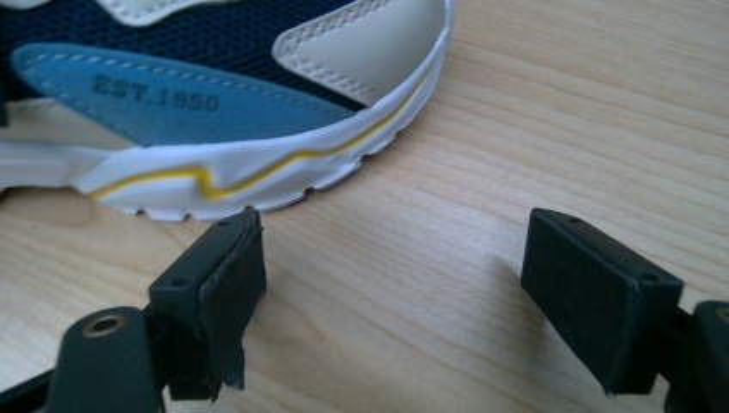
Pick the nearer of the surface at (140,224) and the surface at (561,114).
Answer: The surface at (140,224).
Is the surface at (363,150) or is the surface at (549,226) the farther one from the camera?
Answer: The surface at (363,150).
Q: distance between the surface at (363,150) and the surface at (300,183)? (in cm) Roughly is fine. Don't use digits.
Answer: Two centimetres.
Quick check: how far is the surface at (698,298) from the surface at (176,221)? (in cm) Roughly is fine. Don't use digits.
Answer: Fifteen centimetres.
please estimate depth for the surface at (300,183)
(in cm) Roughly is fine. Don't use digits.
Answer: Eleven centimetres.
